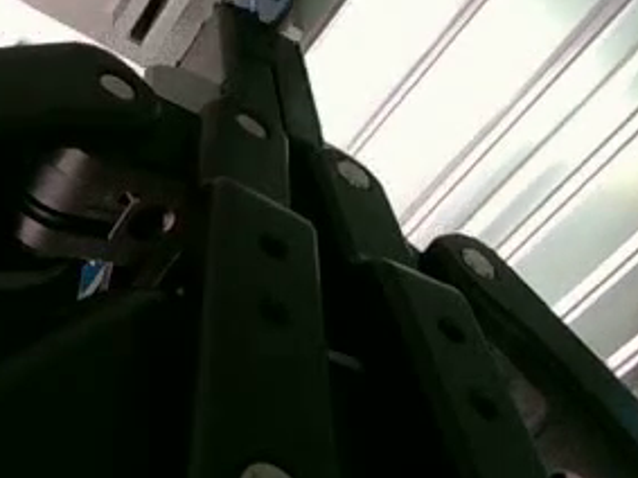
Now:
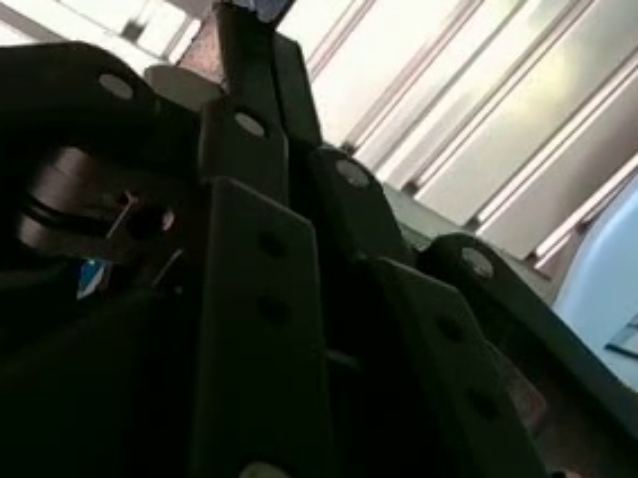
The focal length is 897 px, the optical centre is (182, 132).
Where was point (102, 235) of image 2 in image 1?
moved
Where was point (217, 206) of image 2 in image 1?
on the gripper
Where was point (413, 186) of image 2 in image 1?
hidden
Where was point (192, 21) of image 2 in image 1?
hidden
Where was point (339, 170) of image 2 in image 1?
on the gripper
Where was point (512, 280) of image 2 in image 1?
on the gripper
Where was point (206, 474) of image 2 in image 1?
on the gripper
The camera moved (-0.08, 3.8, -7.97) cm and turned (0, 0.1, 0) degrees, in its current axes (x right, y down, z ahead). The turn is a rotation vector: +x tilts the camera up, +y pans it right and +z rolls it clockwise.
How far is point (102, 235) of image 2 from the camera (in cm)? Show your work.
Match in image 1: it moved, so can't triangulate
Depth by eye ≈ 11.4 cm
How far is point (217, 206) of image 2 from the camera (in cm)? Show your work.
Match in image 1: it moves with the camera, so can't triangulate
Depth by eye ≈ 9.9 cm
